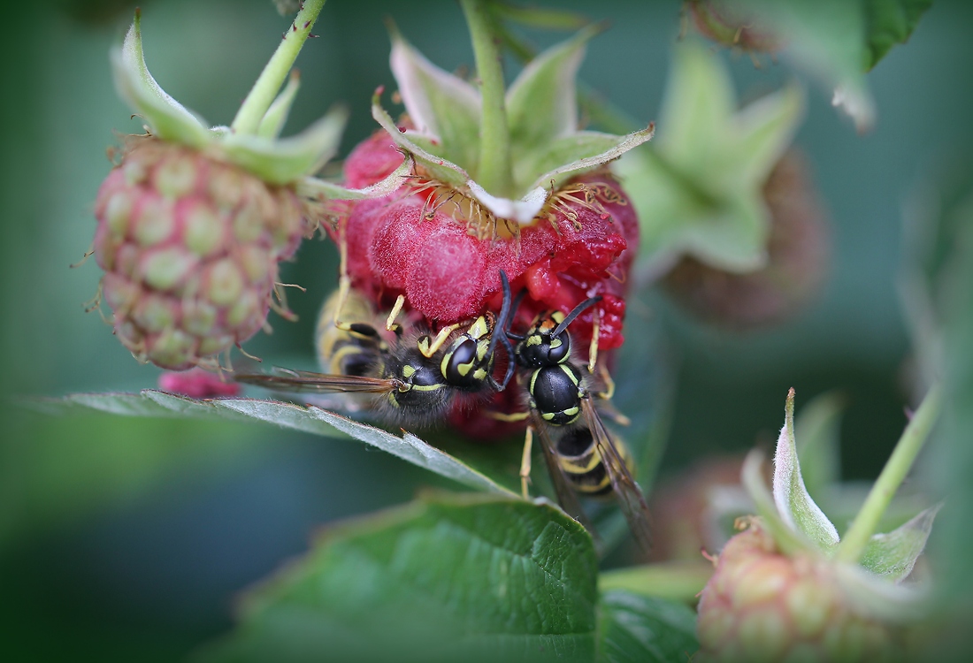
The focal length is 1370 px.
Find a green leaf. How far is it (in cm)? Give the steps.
Position in the image: (284, 420)
Edge pixels: (42, 400), (509, 494)
Span in pixels = √((509 - 42)² + (494 - 400)²) = 476 px
Actual span ≈ 3.2 cm
Distance from the camera = focal length · actual span / span in pixels = 1370 · 3.2 / 476 = 9.2 cm
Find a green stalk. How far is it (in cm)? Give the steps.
Position in the image: (891, 478)
Edge pixels: (844, 560), (939, 387)
Span in pixels = √((939 - 844)² + (560 - 387)²) = 197 px
Actual span ≈ 1.3 cm
Distance from the camera = focal length · actual span / span in pixels = 1370 · 1.3 / 197 = 9.0 cm
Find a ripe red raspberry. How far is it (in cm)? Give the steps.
Position in the image: (479, 245)
Edge pixels: (346, 227), (629, 265)
Span in pixels = √((629 - 346)² + (265 - 227)²) = 286 px
Actual span ≈ 2.0 cm
Distance from the camera = focal length · actual span / span in pixels = 1370 · 2.0 / 286 = 9.6 cm
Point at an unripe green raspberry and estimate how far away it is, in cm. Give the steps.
Position in the image: (190, 251)
Edge pixels: (187, 148), (192, 366)
Span in pixels = √((192 - 187)² + (366 - 148)²) = 218 px
Actual span ≈ 1.3 cm
Distance from the camera = focal length · actual span / span in pixels = 1370 · 1.3 / 218 = 8.2 cm
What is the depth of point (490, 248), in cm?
9.3
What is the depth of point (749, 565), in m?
0.086
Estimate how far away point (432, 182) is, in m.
0.094
